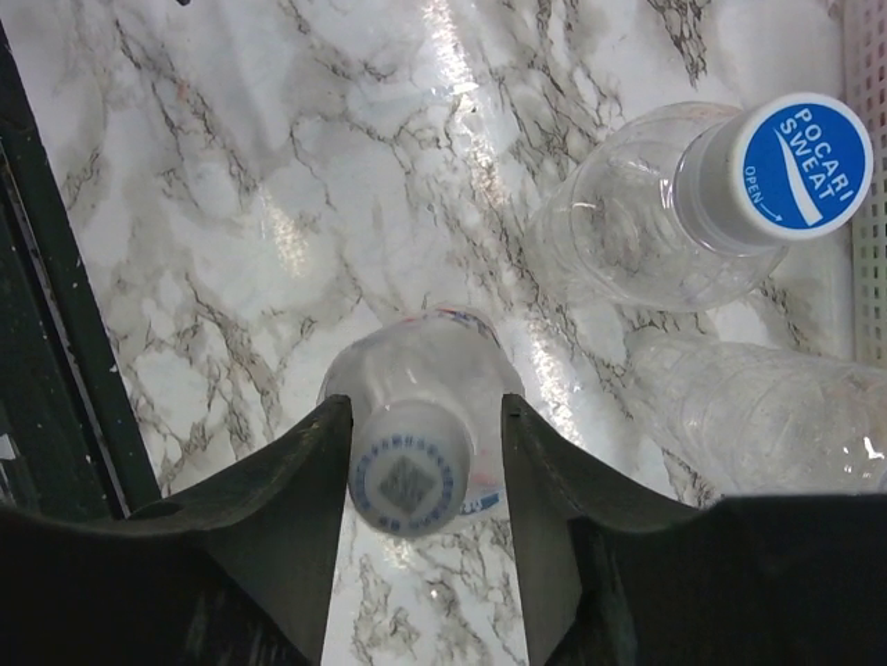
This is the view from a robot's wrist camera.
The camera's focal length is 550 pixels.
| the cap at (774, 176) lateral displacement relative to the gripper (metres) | right: 0.071 |
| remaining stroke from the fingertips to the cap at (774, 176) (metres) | 0.011 |
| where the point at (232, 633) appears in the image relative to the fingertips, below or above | below |
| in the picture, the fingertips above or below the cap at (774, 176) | below |
